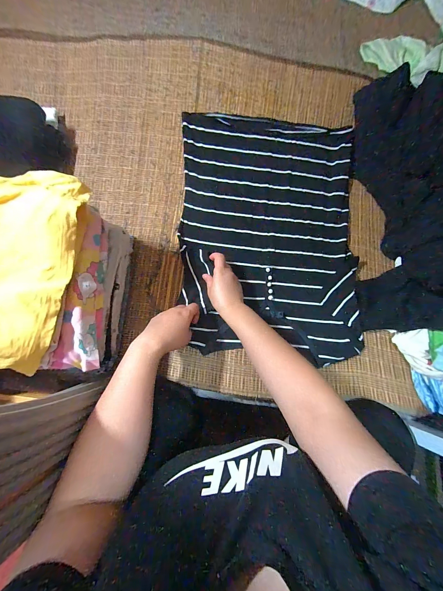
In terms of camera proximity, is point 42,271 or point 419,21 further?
point 419,21

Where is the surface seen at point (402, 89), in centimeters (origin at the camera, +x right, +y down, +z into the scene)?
(38.9, -44.3, 51.6)

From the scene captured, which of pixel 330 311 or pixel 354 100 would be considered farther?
pixel 354 100

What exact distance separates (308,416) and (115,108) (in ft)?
2.359

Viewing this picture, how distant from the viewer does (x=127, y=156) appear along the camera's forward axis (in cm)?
54.3

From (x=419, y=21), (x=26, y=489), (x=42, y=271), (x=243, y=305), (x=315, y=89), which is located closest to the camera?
(x=26, y=489)

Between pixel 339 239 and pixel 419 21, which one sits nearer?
pixel 339 239

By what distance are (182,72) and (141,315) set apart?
54.8 centimetres

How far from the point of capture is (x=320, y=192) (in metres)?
0.558

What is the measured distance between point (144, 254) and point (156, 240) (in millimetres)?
40

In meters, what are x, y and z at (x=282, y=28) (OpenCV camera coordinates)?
(0.151, -0.661, 0.595)

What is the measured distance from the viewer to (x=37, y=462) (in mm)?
238

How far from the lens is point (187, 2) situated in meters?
0.600

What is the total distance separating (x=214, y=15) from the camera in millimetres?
587

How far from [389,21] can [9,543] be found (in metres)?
1.249

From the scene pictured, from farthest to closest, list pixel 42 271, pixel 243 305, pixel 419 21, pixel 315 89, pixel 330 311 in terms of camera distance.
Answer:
1. pixel 419 21
2. pixel 315 89
3. pixel 330 311
4. pixel 243 305
5. pixel 42 271

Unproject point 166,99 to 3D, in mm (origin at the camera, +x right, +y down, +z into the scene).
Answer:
(-125, -446, 548)

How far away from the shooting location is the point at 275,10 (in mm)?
609

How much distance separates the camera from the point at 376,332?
50.2 cm

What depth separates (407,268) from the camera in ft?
1.654

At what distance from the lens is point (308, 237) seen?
53.8 cm

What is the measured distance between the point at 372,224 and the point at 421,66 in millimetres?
424

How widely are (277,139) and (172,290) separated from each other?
41.8cm
